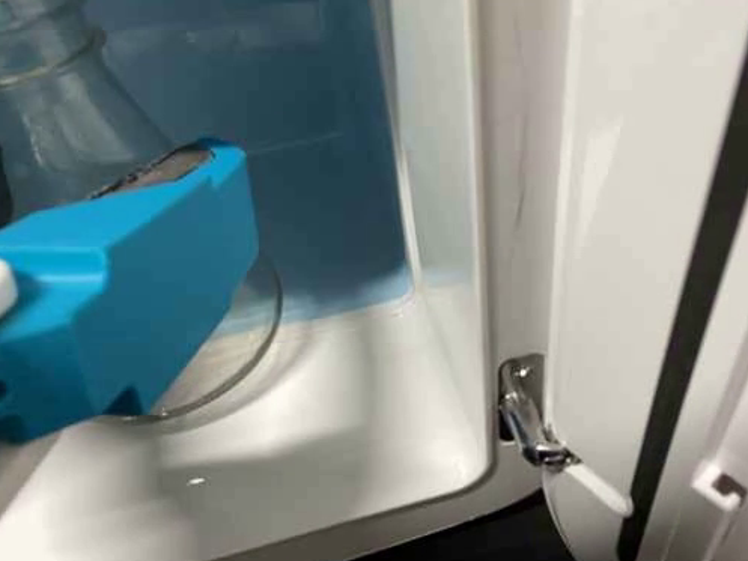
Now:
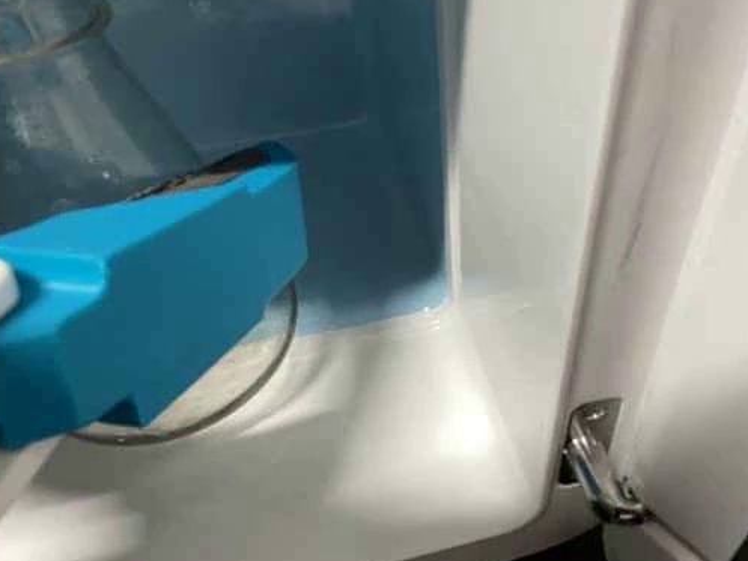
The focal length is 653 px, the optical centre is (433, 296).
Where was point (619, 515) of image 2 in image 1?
[544, 457]
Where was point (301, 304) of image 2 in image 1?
[287, 298]
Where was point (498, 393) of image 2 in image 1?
[451, 364]
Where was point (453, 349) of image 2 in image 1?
[418, 332]
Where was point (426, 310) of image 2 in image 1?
[395, 298]
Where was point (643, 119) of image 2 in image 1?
[506, 100]
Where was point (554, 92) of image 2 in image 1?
[446, 84]
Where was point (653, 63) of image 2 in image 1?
[504, 54]
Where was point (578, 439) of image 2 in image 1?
[510, 395]
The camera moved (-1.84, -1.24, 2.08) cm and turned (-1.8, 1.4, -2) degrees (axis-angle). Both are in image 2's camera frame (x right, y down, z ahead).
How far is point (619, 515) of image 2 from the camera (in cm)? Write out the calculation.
Same point in image 1: (544, 457)
Lens distortion: small
With the camera's turn undone = (544, 457) rotated by (1.8, -1.4, 2) degrees = (522, 438)
Disparity in x = 522 - 619 = -97 px
Pixels from centre = 522 - 433 = 89 px
Depth = (focal length * move right - pixels from centre * move ahead) / disparity = (653 * (-1.84) - 89 * 2.08) / (-97) = (-1201.52 - 185.12) / (-97) = -1386.64 / (-97) = 14.3 cm
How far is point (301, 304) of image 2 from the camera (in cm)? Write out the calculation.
Same point in image 1: (287, 298)
Lens distortion: small
With the camera's turn undone = (287, 298) rotated by (1.8, -1.4, 2) degrees = (270, 272)
Disparity in y = 272 - 304 = -32 px
Pixels from centre = 272 - 296 = -24 px
Depth = (focal length * move down - pixels from centre * move ahead) / disparity = (653 * (-1.24) - (-24) * 2.08) / (-32) = (-809.72 - (-49.92)) / (-32) = -759.8 / (-32) = 23.7 cm
